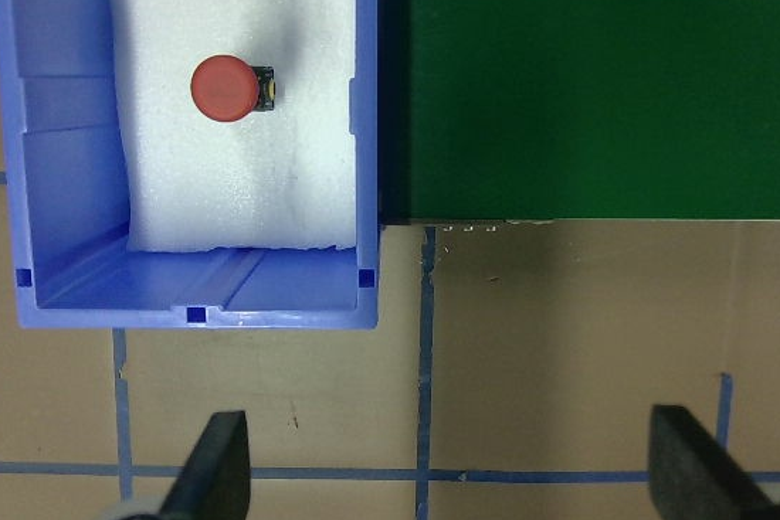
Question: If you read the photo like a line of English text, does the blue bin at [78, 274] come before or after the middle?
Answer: before

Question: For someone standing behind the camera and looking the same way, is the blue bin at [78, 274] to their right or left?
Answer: left

